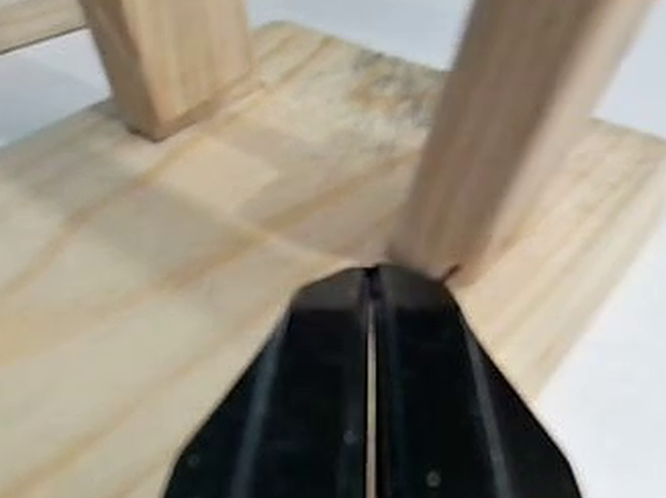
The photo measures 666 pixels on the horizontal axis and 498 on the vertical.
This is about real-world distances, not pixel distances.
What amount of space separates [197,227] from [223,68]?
0.05 metres

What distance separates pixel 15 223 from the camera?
139 millimetres

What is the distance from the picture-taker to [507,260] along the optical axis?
0.12 metres

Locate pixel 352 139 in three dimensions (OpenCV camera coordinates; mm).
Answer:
(5, -27, 153)

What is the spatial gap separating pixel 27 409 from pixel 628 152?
132mm

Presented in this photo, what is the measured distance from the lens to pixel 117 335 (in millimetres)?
113

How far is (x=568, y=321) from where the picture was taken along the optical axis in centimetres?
12.4

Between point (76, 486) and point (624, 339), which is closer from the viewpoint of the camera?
point (76, 486)

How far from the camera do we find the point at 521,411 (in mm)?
69

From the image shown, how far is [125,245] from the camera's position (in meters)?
0.13

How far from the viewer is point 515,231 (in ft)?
0.40

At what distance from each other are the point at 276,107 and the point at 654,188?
9.6 centimetres

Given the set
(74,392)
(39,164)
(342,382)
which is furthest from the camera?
(39,164)

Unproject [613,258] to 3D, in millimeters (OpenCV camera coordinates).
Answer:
(61, 2, 132)

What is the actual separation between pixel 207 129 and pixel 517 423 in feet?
0.39

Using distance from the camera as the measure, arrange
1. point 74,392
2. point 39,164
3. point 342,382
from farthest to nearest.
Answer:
point 39,164
point 74,392
point 342,382

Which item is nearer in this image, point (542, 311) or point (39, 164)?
point (542, 311)

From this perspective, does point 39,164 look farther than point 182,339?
Yes

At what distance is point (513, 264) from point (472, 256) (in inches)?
0.45

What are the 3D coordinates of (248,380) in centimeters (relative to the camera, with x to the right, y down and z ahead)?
(-1.0, 1.6, 7.4)

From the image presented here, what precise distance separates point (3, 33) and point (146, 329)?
20.3 centimetres

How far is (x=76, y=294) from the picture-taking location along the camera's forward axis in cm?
12.1

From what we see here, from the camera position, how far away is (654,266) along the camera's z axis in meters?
0.14
